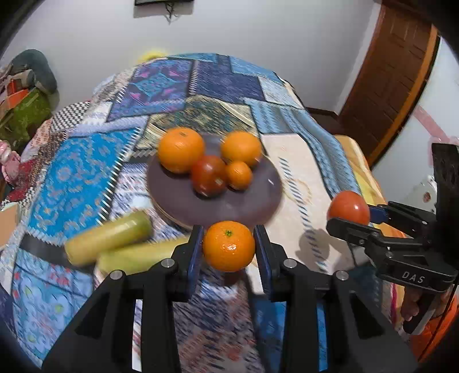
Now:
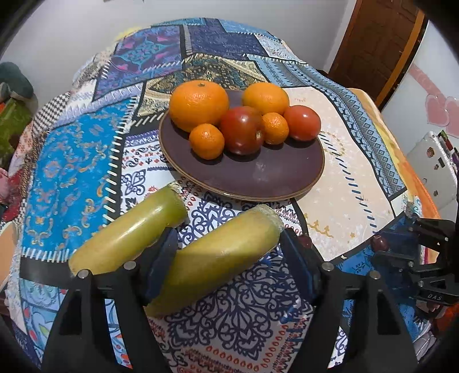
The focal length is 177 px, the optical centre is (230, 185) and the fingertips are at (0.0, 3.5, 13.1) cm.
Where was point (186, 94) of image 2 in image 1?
[170, 141]
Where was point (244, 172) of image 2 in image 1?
[203, 209]
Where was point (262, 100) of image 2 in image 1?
[234, 150]
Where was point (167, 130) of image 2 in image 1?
[154, 166]
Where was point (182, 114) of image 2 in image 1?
[165, 156]
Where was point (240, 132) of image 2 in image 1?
[203, 178]
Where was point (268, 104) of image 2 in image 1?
[239, 154]
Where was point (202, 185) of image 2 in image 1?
[166, 214]
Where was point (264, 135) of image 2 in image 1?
[226, 181]
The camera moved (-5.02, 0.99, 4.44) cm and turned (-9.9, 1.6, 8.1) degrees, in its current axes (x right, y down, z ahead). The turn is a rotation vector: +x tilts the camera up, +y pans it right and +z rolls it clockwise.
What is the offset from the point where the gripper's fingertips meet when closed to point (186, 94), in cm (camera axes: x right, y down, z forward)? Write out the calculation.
Match in image 1: (170, 141)
Lens distortion: large, but it mostly cancels out here
Without the rotation = (170, 141) rotated by (9.9, -1.6, -8.1) degrees = (153, 116)
Disparity in x = 153 - 186 = -33 px
Pixels from centre = 153 - 230 = -77 px
Depth = (focal length * move right - pixels from centre * move ahead) / disparity = (177 * (-5.02) - (-77) * 4.44) / (-33) = (-888.54 - (-341.88)) / (-33) = -546.66 / (-33) = 16.6 cm
Right of the camera ≈ -4.7 cm
Down from the camera ≈ -9.6 cm
From the fingertips = (right, down, depth) - fingertips = (-4.7, -9.6, 16.6) - (0.0, 3.5, 13.1) = (-4.7, -13.1, 3.5) cm
If I closed now, would that point be between the fingertips? no
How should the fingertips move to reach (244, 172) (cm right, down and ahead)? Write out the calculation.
Match in image 1: (203, 209)
Lens distortion: small
Without the rotation = (203, 209) rotated by (9.9, -1.6, -8.1) degrees = (200, 182)
Disparity in x = 200 - 244 = -44 px
Pixels from centre = 200 - 230 = -30 px
Depth = (focal length * move right - pixels from centre * move ahead) / disparity = (177 * (-5.02) - (-30) * 4.44) / (-44) = (-888.54 - (-133.2)) / (-44) = -755.34 / (-44) = 17.2 cm
Right of the camera = (x - centre x) * depth / focal length = (244 - 230) * 17.2 / 177 = 1.4 cm
Down from the camera = (y - centre y) * depth / focal length = (172 - 185) * 17.2 / 177 = -1.3 cm
From the fingertips = (right, down, depth) - fingertips = (1.4, -1.3, 17.2) - (0.0, 3.5, 13.1) = (1.4, -4.8, 4.1) cm
If I closed now, would that point be between the fingertips? no
